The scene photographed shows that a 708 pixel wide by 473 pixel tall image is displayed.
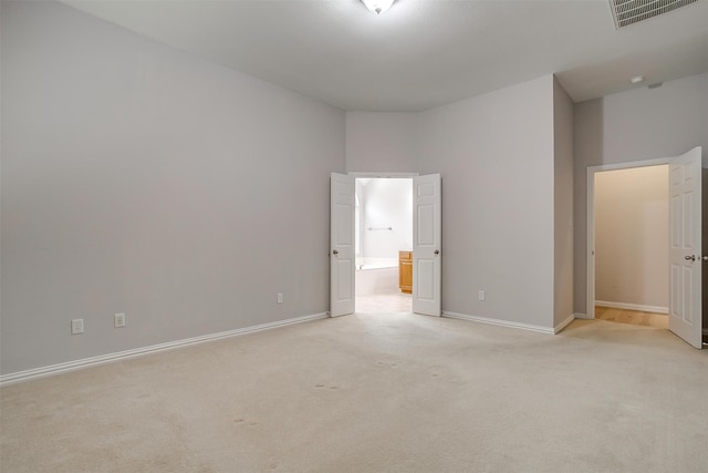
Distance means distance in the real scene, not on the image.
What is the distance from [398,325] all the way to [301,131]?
9.27 ft

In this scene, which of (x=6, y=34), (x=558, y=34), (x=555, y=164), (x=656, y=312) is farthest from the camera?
(x=656, y=312)

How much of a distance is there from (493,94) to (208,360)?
452 cm

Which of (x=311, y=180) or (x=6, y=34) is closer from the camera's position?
(x=6, y=34)

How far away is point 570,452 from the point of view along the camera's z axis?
191cm

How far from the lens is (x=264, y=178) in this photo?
4.50m

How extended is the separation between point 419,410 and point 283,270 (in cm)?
277

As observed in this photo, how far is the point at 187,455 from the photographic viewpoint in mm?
1893

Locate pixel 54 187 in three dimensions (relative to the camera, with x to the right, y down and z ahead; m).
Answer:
(-2.40, -0.39, 2.98)

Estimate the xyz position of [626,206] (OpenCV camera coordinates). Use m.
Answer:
(4.21, -0.46, 5.73)

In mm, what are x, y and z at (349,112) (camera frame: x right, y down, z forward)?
(-74, -1854, 5562)

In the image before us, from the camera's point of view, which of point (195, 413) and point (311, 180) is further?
point (311, 180)

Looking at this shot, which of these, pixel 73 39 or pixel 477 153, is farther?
pixel 477 153

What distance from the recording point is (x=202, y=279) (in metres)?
3.90

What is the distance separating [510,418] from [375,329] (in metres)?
2.35

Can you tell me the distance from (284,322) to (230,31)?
3.24 meters

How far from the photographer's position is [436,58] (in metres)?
3.90

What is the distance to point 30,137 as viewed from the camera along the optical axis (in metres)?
2.88

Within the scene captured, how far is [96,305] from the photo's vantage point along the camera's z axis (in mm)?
3191

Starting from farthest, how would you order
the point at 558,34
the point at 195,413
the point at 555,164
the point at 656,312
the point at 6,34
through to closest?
the point at 656,312 > the point at 555,164 > the point at 558,34 > the point at 6,34 > the point at 195,413

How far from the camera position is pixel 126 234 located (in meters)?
3.35

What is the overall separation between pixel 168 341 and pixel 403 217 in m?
6.49

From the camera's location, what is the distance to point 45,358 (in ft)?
9.64
